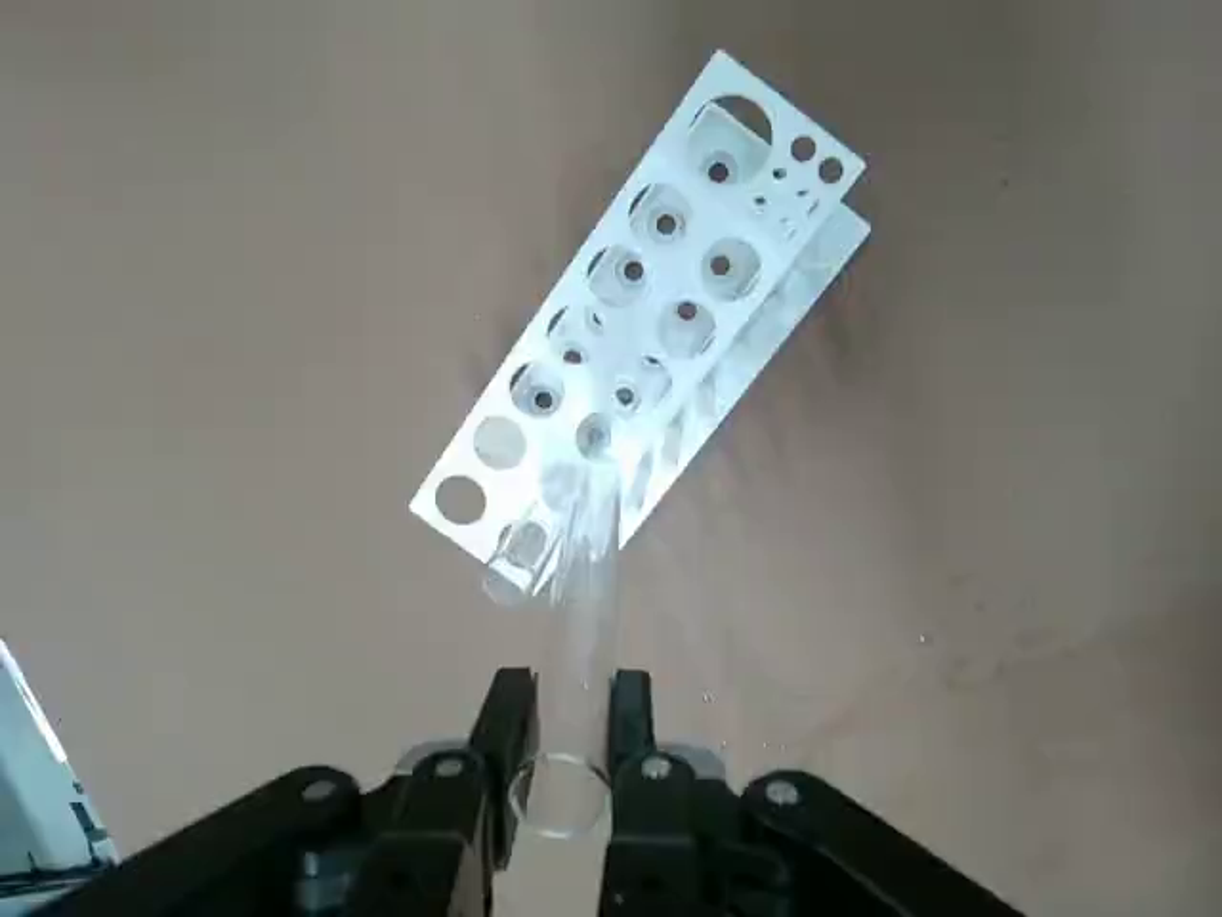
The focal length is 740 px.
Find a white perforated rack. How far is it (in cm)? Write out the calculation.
Location: (642, 316)
Edges: (496, 574), (809, 117)
Apparent size = √((809 - 496)² + (574 - 117)²) = 554 px
Actual size ≈ 22.2 cm
Depth = focal length · actual size / apparent size = 740 · 22.2 / 554 = 29.7 cm
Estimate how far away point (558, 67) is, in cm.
35.9
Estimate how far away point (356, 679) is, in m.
0.468
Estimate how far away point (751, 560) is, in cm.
41.9
